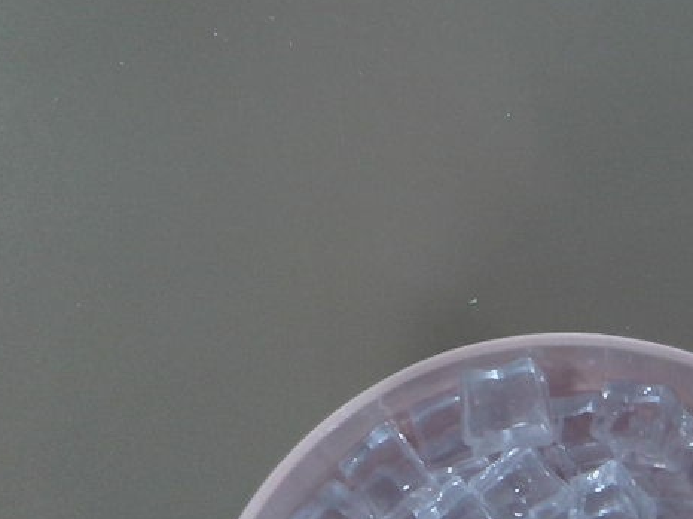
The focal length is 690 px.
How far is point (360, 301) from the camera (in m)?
0.280
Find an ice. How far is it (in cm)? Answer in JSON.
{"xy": [506, 403], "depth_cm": 19.5}
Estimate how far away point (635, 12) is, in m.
0.294
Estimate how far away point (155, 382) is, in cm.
27.9
